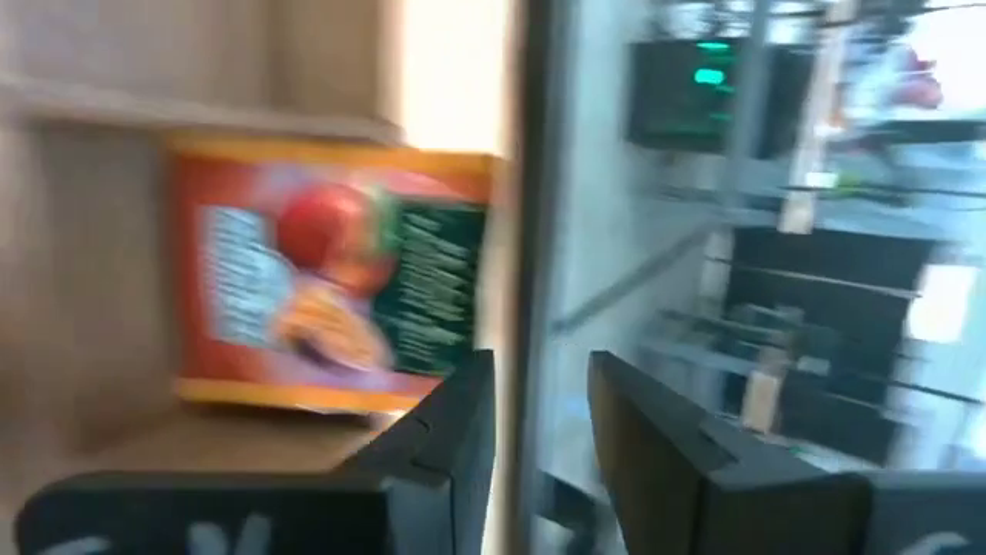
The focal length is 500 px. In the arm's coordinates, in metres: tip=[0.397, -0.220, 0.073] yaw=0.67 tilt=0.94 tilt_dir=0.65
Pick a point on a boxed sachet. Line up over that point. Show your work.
Boxed sachet: pixel (332, 278)
Where the gripper would land: (433, 325)
Error right in the image ≈ -0.013 m
Error up in the image ≈ 0.012 m
Image right, in the arm's axes = (cos(yaw), sin(yaw)) = (cos(0.67), sin(0.67)) = (0.784, 0.621)
Image up, in the arm's axes = (-sin(yaw), cos(yaw)) = (-0.621, 0.784)
Move = error right · image right + error up · image up = -0.013 · (0.784, 0.621) + 0.012 · (-0.621, 0.784) = (-0.018, 0.001) m
Goal = tip + move = (0.397, -0.220) + (-0.018, 0.001) = (0.379, -0.219) m
Distance to move = √((-0.018)² + 0.001²) = 0.018 m
Lined up before moving (within 0.02 m)? 0.018 < 0.02, so yes
